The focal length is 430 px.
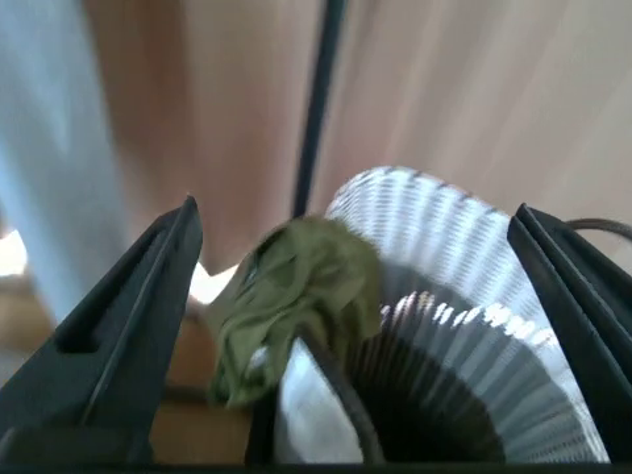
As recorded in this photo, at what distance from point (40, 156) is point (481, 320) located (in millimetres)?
543

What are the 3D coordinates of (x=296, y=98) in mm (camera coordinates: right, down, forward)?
(-26, -194, 595)

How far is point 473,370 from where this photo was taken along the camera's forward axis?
24.90 inches

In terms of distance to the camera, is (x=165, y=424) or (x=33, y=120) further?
(x=165, y=424)

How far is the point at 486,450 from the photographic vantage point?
0.62 metres

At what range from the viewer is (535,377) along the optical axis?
535mm

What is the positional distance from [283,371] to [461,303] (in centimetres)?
32.5

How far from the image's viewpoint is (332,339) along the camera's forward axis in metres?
0.38

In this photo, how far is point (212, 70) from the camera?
0.57 metres

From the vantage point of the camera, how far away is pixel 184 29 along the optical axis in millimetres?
529

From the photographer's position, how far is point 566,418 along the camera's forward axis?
50.1cm

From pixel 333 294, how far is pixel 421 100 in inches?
14.06

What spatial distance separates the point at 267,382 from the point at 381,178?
0.29 meters

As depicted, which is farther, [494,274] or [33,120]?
[494,274]

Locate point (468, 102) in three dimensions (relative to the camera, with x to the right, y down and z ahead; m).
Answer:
(0.221, -0.196, 0.610)

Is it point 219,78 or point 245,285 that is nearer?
point 245,285

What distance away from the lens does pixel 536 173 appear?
0.73m

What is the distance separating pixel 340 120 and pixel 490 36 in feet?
0.73

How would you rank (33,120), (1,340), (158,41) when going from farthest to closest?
(1,340) → (158,41) → (33,120)

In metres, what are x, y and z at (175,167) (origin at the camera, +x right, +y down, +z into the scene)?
(-0.228, -0.113, 0.701)

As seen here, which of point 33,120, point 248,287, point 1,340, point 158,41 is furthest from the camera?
point 1,340

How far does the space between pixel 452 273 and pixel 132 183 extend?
548 millimetres

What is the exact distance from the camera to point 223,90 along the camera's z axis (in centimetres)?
59.2
